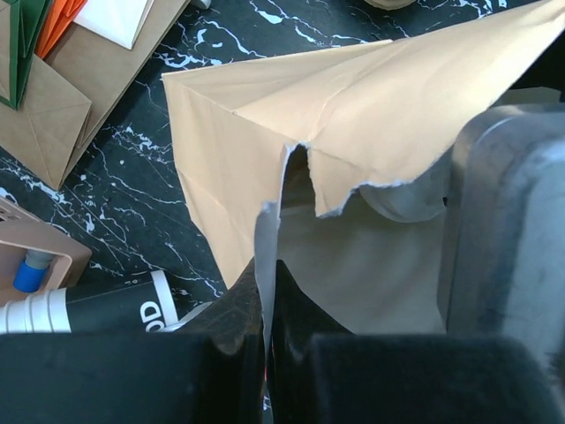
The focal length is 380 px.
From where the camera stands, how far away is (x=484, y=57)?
0.093 meters

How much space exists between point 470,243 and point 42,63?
42.3 cm

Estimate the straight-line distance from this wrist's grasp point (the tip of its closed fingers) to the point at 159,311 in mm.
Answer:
264

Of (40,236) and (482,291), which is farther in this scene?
(40,236)

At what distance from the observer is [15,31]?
13.10 inches

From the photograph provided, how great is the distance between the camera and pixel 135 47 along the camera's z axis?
14.80 inches

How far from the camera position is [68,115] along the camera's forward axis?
1.199ft

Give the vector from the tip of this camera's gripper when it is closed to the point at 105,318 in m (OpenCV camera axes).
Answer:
(-0.160, 0.081, 0.202)

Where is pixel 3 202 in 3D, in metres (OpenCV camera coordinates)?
(-0.317, -0.011, 0.422)

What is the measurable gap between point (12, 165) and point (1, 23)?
16.0 centimetres

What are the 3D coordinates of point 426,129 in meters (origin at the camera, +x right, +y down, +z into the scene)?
(0.033, -0.019, 0.088)

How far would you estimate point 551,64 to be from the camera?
11.3cm

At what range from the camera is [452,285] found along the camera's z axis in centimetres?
6.2

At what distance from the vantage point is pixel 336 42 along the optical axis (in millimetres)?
409

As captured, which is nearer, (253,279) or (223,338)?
(223,338)

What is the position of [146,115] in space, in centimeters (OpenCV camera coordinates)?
(-15.0, -10.7, 42.0)

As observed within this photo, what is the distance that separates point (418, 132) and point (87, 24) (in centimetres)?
39.6

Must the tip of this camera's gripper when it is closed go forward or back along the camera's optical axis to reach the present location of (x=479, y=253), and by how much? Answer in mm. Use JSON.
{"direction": "back", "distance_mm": 100}

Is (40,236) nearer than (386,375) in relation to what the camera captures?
No

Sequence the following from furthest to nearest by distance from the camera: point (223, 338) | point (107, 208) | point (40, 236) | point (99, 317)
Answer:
point (107, 208) → point (40, 236) → point (99, 317) → point (223, 338)

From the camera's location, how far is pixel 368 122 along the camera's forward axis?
9.7 cm

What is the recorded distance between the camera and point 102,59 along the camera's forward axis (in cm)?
37.9

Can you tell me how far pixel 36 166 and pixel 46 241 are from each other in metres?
0.081

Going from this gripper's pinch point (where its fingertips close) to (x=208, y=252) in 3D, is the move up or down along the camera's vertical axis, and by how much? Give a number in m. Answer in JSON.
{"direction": "down", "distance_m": 0.026}

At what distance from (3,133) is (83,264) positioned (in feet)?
0.535

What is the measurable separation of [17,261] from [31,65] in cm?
20.4

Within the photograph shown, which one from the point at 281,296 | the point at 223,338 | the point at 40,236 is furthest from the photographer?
the point at 40,236
